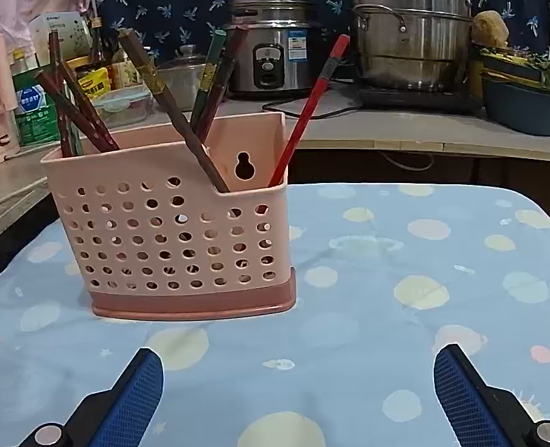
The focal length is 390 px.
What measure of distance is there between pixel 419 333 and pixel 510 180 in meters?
0.588

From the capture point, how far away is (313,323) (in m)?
0.293

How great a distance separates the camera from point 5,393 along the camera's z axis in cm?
23.7

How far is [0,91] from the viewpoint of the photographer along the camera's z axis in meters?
0.558

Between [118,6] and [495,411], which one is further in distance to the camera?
[118,6]

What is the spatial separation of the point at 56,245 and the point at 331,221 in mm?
341

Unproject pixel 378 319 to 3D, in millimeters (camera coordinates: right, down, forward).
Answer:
(79, 74, 289)

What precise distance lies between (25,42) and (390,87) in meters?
0.979

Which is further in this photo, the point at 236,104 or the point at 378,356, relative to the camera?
the point at 236,104

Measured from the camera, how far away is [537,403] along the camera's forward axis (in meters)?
0.195

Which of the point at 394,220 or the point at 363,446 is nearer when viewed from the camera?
the point at 363,446

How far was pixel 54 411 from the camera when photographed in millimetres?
226

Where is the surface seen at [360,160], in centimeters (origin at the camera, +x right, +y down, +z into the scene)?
(14.2, -10.7, 64.3)

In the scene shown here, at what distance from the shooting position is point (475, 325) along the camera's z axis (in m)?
0.269

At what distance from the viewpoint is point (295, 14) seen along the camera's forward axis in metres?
0.829

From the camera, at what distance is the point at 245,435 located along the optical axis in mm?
211

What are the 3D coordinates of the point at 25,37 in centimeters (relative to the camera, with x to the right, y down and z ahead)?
(-71.1, -53.6, 85.2)

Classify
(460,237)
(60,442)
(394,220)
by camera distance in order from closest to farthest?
(60,442) < (460,237) < (394,220)

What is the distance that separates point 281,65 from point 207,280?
695 millimetres

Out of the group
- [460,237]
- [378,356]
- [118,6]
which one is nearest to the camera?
[378,356]

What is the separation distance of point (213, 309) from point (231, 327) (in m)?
0.023

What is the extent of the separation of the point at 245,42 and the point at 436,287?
74.2 centimetres

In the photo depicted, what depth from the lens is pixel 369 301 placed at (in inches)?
12.24
